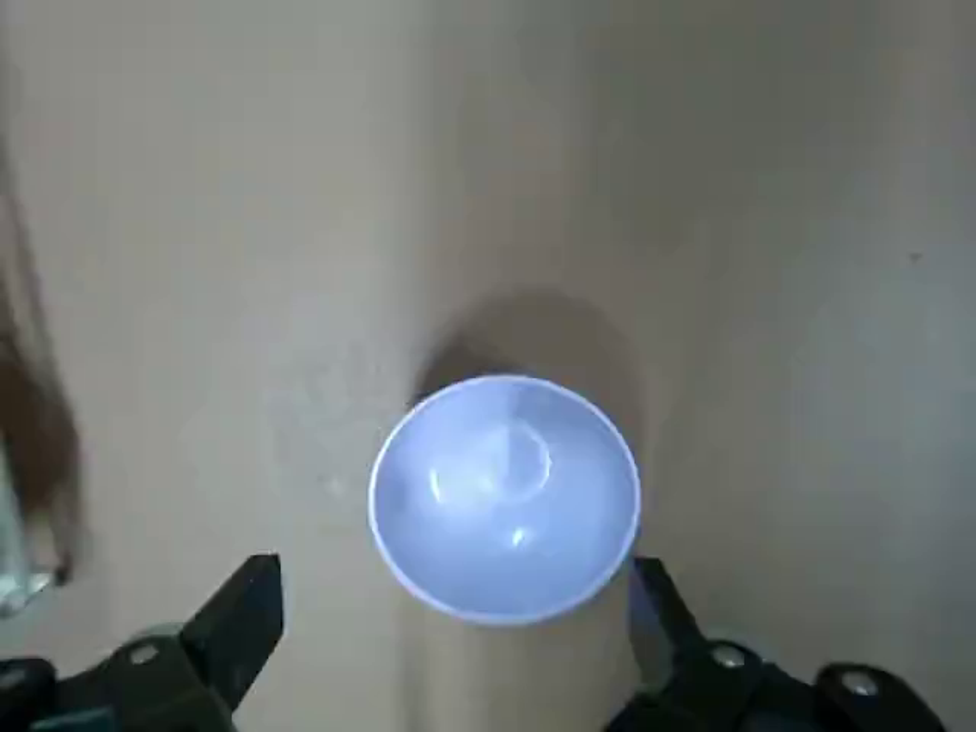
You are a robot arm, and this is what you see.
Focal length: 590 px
Operator: What would you say the width of the bowl is?
1. 5.2 inches
2. 27.9 inches
3. 9.1 inches
4. 15.9 inches
Robot: 1. 5.2 inches
